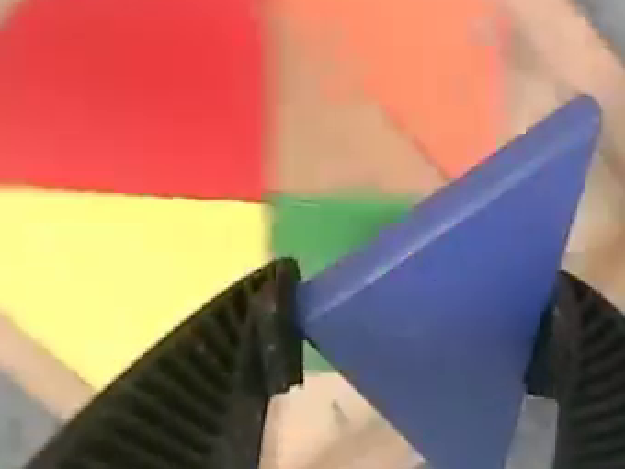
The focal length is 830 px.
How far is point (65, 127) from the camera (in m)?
0.150
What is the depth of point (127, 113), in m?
0.150
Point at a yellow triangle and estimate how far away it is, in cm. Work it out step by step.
Position in the image: (94, 273)
Edges: (52, 354), (63, 193)
Size in the image = sqrt((63 - 52)^2 + (354 - 193)^2) = 161 px
Real size: about 3.2 cm
Distance = focal length * real size / size in the image = 830 * 3.2 / 161 = 16.5 cm
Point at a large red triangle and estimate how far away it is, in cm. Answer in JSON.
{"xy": [118, 81], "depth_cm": 14.8}
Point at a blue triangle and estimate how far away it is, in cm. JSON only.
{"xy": [425, 315], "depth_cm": 12.0}
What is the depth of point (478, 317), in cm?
12.1
